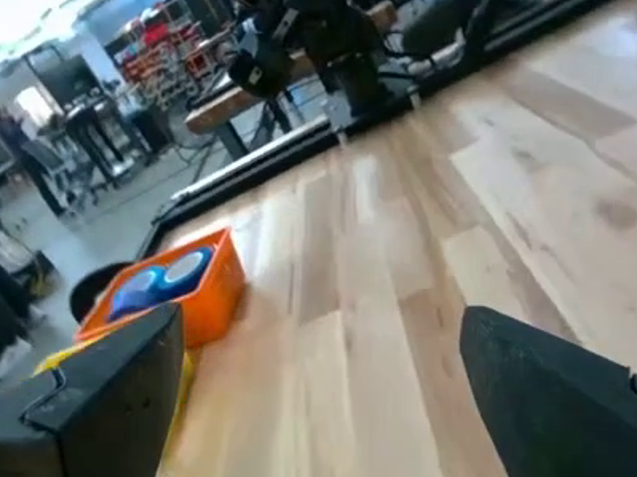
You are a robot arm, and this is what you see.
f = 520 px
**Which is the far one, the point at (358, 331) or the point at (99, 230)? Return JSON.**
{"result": "point at (99, 230)"}

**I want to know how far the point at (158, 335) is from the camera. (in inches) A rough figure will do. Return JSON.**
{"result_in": 3}

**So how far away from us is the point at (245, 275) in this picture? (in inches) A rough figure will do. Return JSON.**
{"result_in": 19}

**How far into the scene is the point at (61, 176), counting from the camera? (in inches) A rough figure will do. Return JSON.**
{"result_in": 192}

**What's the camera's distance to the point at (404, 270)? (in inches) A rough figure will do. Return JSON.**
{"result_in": 15}

